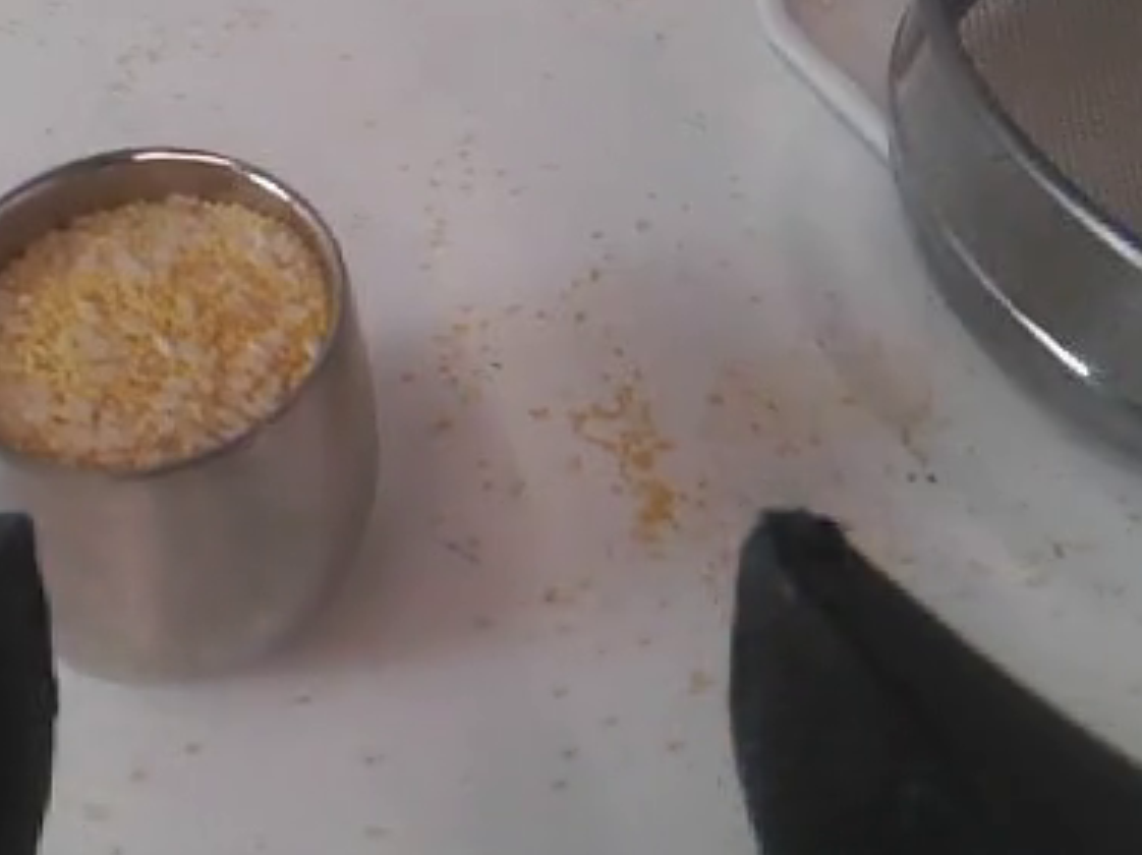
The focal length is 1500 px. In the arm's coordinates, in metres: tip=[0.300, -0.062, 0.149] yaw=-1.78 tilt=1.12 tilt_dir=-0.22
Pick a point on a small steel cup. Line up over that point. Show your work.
Small steel cup: at (166, 532)
Going straight down, the gripper lands: below the image
Offset right in the image: about -0.031 m
Offset up in the image: about 0.063 m
Image right, in the arm's axes = (cos(yaw), sin(yaw)) = (cos(-1.78), sin(-1.78)) = (-0.208, -0.978)
Image up, in the arm's axes = (-sin(yaw), cos(yaw)) = (0.978, -0.208)
Move = offset right * image right + offset up * image up = -0.031 * (-0.208, -0.978) + 0.063 * (0.978, -0.208) = (0.068, 0.017) m
Target = tip + move = (0.300, -0.062) + (0.068, 0.017) = (0.368, -0.045) m
Distance to move = sqrt(0.068^2 + 0.017^2) = 0.070 m
Lined up already (within 0.02 m)? 0.070 >= 0.02, so no
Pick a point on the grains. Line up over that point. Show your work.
Grains: at (138, 328)
Going straight down, the gripper lands: below the image
Offset right in the image: about -0.037 m
Offset up in the image: about 0.092 m
Image right, in the arm's axes = (cos(yaw), sin(yaw)) = (cos(-1.78), sin(-1.78)) = (-0.208, -0.978)
Image up, in the arm's axes = (-sin(yaw), cos(yaw)) = (0.978, -0.208)
Move = offset right * image right + offset up * image up = -0.037 * (-0.208, -0.978) + 0.092 * (0.978, -0.208) = (0.098, 0.017) m
Target = tip + move = (0.300, -0.062) + (0.098, 0.017) = (0.398, -0.045) m
Distance to move = sqrt(0.098^2 + 0.017^2) = 0.099 m
Lined up already (within 0.02 m)? 0.099 >= 0.02, so no
